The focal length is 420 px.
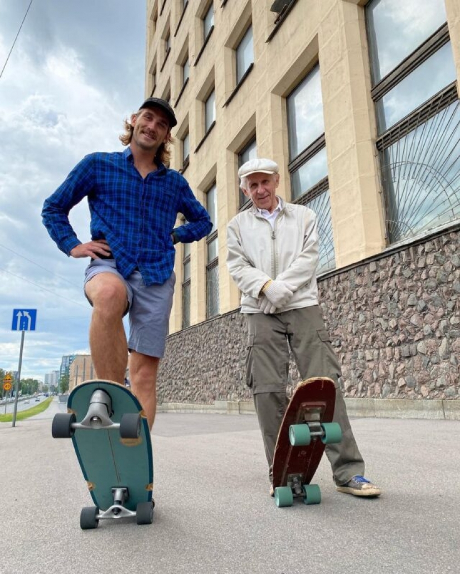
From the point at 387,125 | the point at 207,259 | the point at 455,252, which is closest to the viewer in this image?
the point at 455,252

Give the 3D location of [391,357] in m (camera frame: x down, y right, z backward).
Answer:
(1.04, 2.39, -6.27)

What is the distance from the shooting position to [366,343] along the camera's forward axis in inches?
267

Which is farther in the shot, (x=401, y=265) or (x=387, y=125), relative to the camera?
(x=387, y=125)

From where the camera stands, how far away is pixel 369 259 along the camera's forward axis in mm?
6902

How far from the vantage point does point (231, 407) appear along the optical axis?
11.1 metres

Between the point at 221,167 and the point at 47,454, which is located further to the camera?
the point at 221,167

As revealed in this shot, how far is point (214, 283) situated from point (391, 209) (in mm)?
8532

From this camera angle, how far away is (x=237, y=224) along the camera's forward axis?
240cm

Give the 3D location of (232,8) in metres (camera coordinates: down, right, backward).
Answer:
(-8.89, 0.09, -13.46)

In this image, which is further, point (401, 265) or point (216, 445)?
point (401, 265)

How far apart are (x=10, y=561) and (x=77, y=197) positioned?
1535mm

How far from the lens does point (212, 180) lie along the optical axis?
619 inches

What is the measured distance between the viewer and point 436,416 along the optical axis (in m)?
5.33

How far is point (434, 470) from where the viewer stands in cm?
249

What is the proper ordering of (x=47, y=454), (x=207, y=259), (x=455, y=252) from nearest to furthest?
(x=47, y=454) < (x=455, y=252) < (x=207, y=259)

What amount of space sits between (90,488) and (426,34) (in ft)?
26.2

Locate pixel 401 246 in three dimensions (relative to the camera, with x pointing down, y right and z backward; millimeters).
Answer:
(-609, 2559, -6312)

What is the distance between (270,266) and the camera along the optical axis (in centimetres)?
231

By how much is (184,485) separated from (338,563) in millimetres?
1386

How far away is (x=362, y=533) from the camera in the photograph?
148 centimetres

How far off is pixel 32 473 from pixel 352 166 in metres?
6.77

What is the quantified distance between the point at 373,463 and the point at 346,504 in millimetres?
1058
